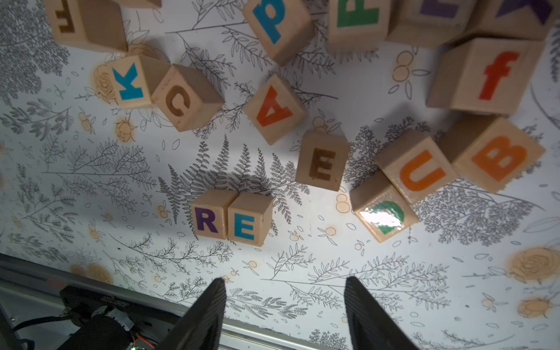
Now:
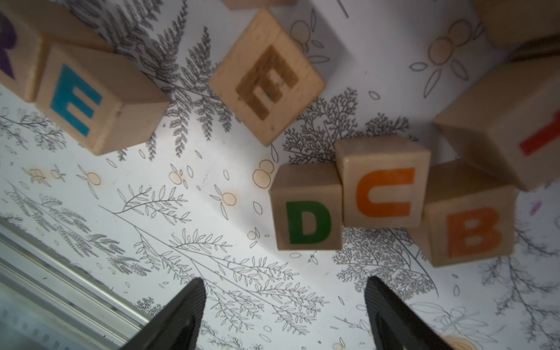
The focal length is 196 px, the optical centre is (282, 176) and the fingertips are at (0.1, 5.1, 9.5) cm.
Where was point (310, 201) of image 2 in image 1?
[380, 203]
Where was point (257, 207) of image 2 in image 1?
[351, 226]
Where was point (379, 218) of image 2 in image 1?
[428, 187]
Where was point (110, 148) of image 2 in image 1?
[263, 239]
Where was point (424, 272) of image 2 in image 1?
[512, 198]
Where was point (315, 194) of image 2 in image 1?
[380, 197]
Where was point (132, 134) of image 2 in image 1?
[266, 226]
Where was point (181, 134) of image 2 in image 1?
[286, 211]
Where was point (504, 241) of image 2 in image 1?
[528, 148]
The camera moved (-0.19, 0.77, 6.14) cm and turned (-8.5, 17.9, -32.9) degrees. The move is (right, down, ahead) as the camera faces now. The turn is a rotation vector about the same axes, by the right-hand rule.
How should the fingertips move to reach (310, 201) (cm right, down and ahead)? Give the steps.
Same point in image 1: (380, 203)
Lens distortion: small
With the camera's turn undone = (380, 203) rotated by (8.5, -17.9, 32.9) degrees = (295, 202)
Shift in x = 295 - 310 = -15 px
Pixels from centre = 295 - 282 = 13 px
Depth = (focal length × move right - pixels from centre × move ahead) / shift = (196 × (-0.19) - 13 × 6.14) / (-15) = (-37.24 - 79.82) / (-15) = -117.06 / (-15) = 7.8 cm
Right of the camera = (x - centre x) × depth / focal length = (310 - 282) × 7.8 / 196 = 1.1 cm
Down from the camera = (y - centre y) × depth / focal length = (201 - 176) × 7.8 / 196 = 1.0 cm
From the fingertips = (right, down, depth) - fingertips = (1.1, 1.0, 7.8) - (0.1, 5.1, 9.5) = (1.0, -4.1, -1.7) cm
Would the fingertips close on that exact spot? no
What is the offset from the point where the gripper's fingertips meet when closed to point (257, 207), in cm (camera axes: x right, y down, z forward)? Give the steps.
Same point in image 1: (351, 226)
Lens distortion: small
With the camera's turn undone = (351, 226) rotated by (8.5, -17.9, 32.9) degrees = (262, 207)
Shift in x = 262 - 257 = 5 px, too small to triangulate
Depth ≈ 11.9 cm
Right of the camera = (x - centre x) × depth / focal length = (257 - 282) × 11.9 / 196 = -1.5 cm
Down from the camera = (y - centre y) × depth / focal length = (207 - 176) × 11.9 / 196 = 1.9 cm
From the fingertips = (right, down, depth) - fingertips = (-1.5, 1.9, 11.9) - (0.1, 5.1, 9.5) = (-1.6, -3.2, 2.4) cm
Would the fingertips close on that exact spot? no
